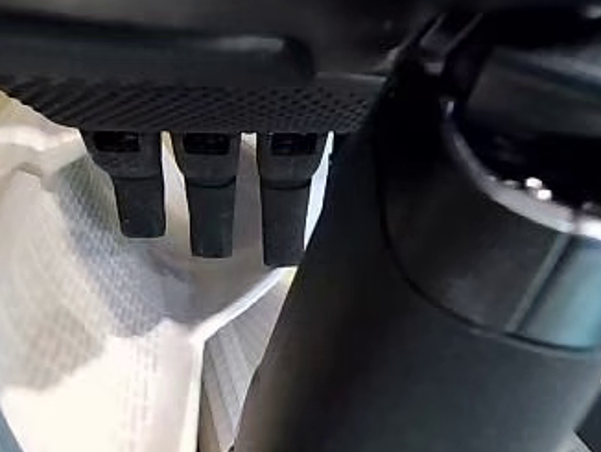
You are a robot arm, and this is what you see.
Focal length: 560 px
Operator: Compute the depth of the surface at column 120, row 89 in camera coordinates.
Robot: approx. 7cm
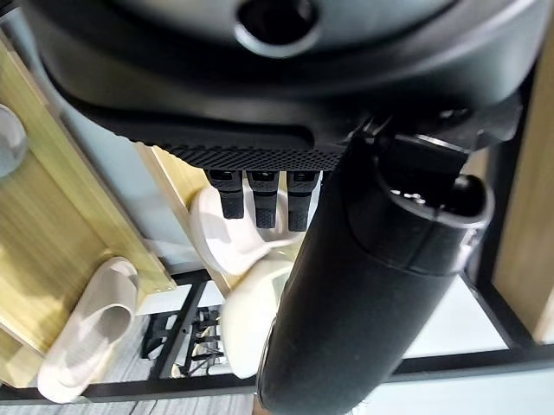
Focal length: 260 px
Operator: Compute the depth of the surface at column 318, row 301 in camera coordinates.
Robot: approx. 7cm
